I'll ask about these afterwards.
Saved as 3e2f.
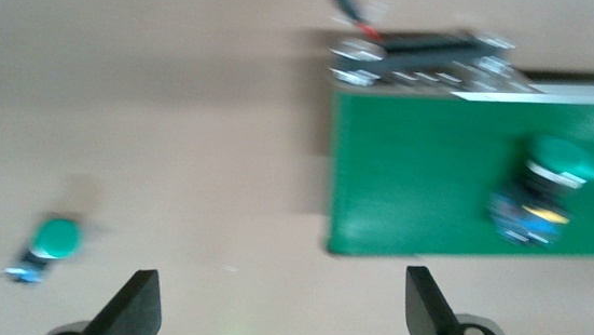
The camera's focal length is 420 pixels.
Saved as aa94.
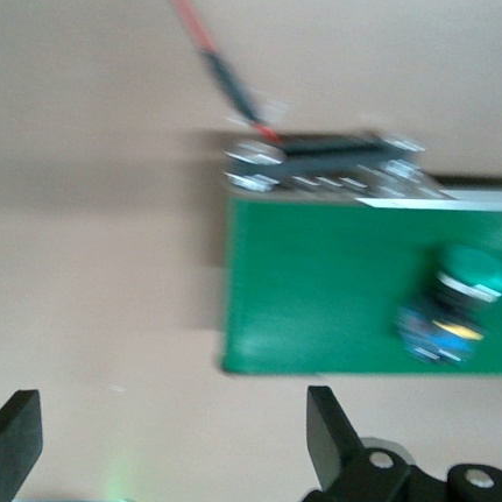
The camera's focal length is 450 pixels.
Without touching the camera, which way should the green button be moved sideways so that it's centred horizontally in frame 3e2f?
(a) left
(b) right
(a)
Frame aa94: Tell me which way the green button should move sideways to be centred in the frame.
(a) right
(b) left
(b)
